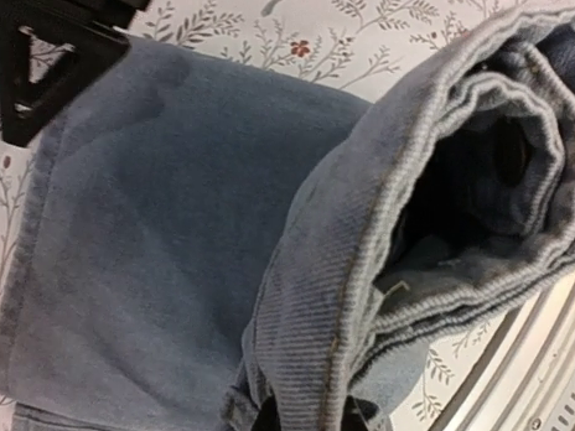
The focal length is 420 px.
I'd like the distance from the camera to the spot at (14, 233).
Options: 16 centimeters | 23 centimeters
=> 23 centimeters
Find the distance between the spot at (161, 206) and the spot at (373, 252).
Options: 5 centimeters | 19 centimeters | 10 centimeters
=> 19 centimeters
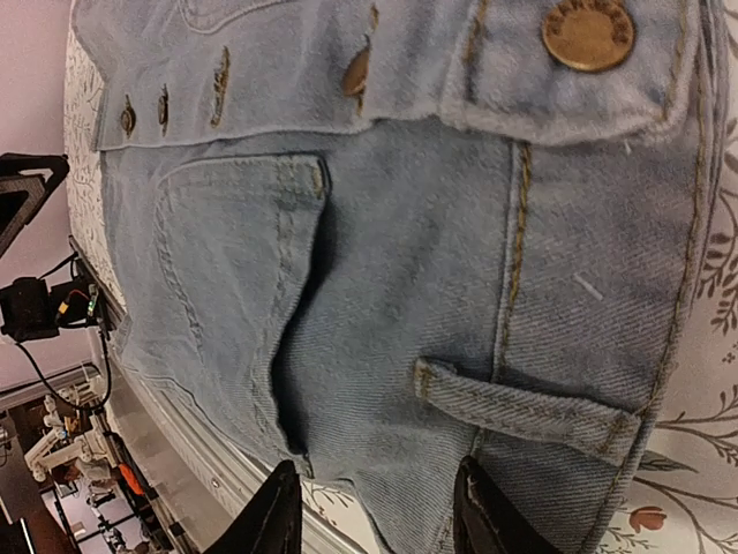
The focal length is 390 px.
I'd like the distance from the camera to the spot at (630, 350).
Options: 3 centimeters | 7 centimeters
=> 7 centimeters
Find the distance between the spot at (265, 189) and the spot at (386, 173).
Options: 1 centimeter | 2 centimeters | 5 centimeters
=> 5 centimeters
